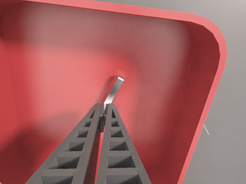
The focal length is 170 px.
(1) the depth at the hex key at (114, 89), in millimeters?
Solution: The depth is 130 millimeters.
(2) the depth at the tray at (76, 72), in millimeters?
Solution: The depth is 134 millimeters.
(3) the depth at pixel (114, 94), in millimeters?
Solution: The depth is 132 millimeters.
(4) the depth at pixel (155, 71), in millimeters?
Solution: The depth is 132 millimeters.
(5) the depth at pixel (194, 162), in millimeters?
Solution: The depth is 174 millimeters.
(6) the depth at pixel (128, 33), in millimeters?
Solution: The depth is 122 millimeters.
